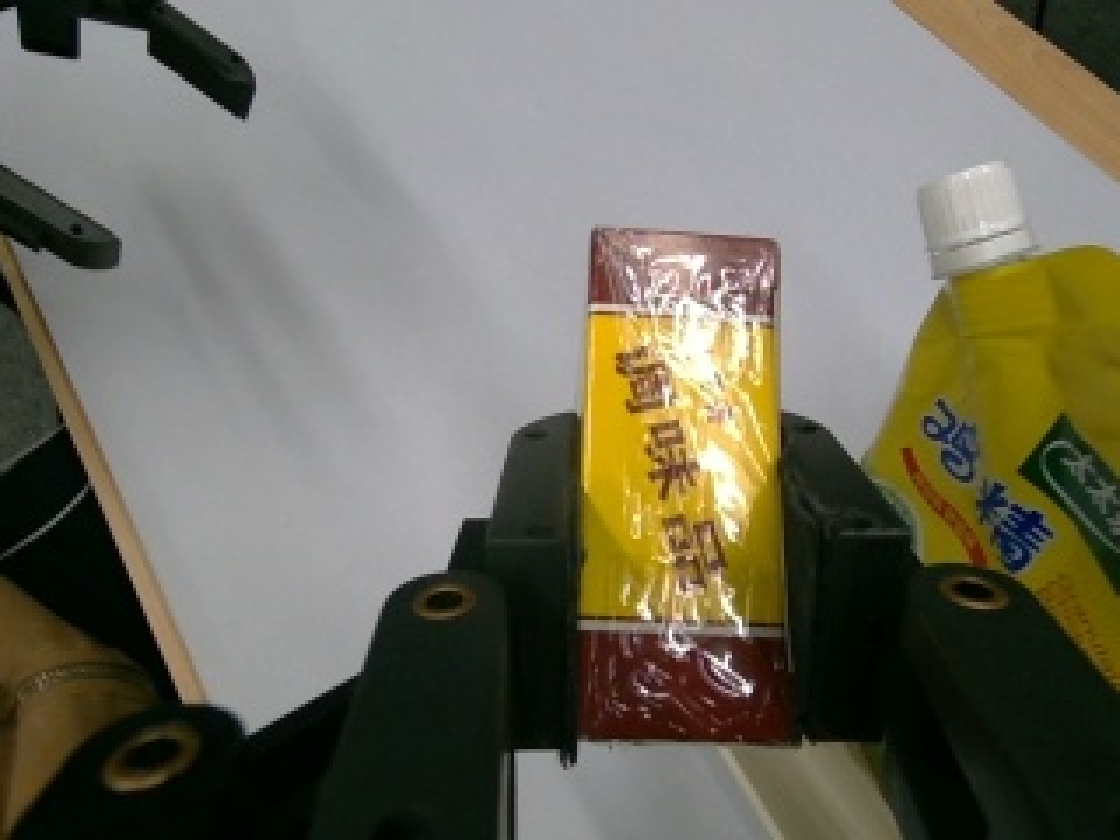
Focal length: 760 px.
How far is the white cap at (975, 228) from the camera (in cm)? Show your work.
Real size ≈ 2.0 cm
Edge pixels: (957, 173), (987, 262)
Apparent size = sqrt((987 - 957)^2 + (262 - 173)^2) = 94 px
Distance from the camera = focal length * real size / apparent size = 760 * 2.0 / 94 = 16.2 cm
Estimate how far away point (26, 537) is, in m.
0.426
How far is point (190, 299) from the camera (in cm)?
38.8
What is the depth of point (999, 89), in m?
0.435
